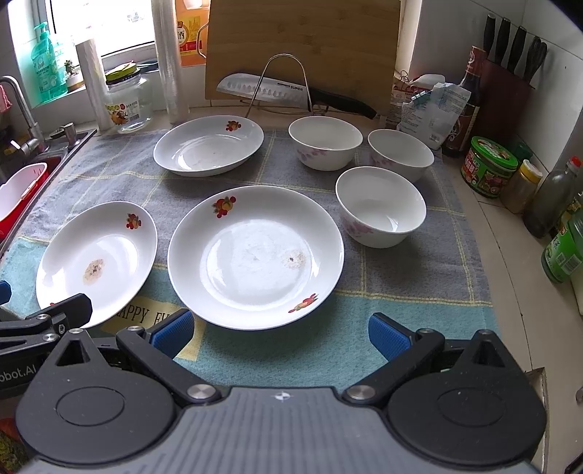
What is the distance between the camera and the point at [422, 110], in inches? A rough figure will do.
16 inches
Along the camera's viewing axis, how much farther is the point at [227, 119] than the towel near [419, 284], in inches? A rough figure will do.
7 inches
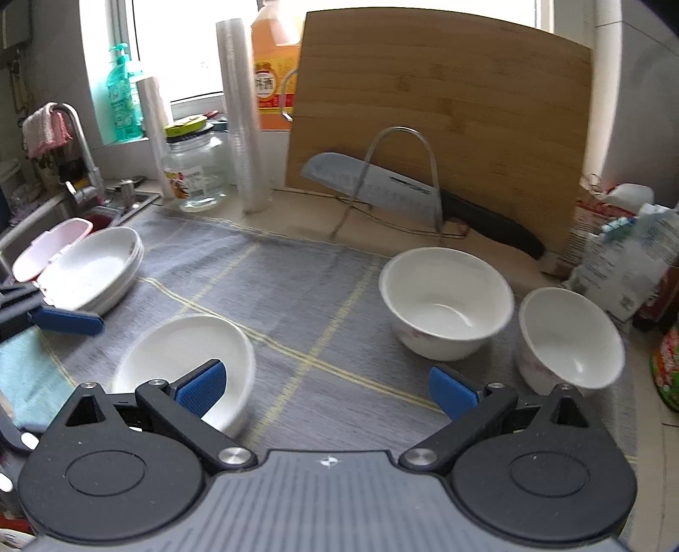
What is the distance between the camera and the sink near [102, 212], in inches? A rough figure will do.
22 inches
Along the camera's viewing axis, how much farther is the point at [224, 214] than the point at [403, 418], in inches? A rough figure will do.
10 inches
